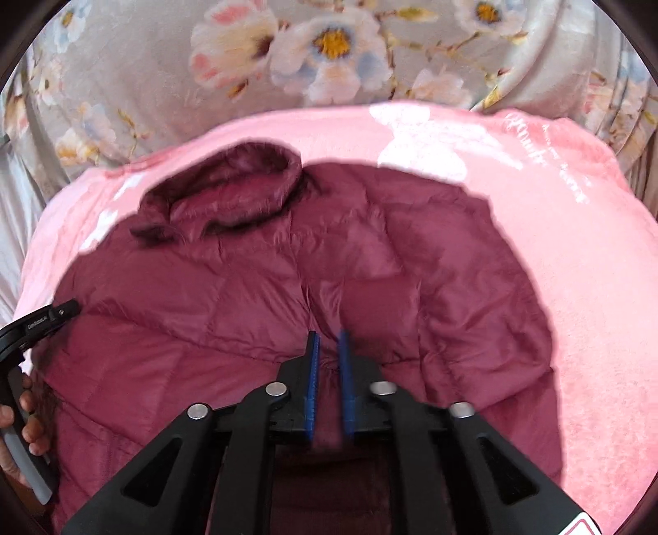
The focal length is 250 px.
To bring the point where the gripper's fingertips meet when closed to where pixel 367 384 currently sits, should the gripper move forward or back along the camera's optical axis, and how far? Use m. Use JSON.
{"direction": "back", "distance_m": 0.047}

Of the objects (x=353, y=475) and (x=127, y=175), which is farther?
(x=127, y=175)

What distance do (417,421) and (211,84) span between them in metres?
0.551

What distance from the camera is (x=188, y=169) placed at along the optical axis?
276mm

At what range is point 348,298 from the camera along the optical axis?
0.431ft

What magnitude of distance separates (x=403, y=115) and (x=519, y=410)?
0.454 m

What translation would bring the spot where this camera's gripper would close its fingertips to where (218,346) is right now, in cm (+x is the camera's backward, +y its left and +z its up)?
(0.0, 6.4, -0.3)

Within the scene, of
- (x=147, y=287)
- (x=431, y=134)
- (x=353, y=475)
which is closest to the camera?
(x=353, y=475)

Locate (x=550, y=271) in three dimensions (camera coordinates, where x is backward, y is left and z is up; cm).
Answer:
(-14.3, -16.9, 0.4)

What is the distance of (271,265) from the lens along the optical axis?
166mm

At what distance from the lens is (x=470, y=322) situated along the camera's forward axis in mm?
111

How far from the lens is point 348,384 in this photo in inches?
3.26

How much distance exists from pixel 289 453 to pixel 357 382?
0.150 ft

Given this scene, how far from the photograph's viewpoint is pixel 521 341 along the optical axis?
0.321 ft

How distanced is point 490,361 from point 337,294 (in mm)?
86

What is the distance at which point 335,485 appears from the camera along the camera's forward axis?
0.254 feet

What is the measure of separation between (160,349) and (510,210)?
0.997ft

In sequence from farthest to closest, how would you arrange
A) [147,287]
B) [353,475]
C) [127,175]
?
[127,175], [147,287], [353,475]

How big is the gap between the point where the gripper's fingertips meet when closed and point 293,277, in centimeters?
5.0

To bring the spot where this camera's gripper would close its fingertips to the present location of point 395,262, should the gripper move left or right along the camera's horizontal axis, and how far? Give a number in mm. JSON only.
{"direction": "right", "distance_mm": 35}

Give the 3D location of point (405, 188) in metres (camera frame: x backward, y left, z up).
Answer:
(-0.185, -0.058, 0.069)

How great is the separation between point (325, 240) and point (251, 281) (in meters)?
0.054

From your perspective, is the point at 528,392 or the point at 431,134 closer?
the point at 528,392

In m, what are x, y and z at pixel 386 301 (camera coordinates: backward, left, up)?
(-0.125, -0.028, -0.012)

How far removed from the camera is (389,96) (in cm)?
40.2

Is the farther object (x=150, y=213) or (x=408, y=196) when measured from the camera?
(x=150, y=213)

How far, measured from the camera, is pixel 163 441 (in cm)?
4.8
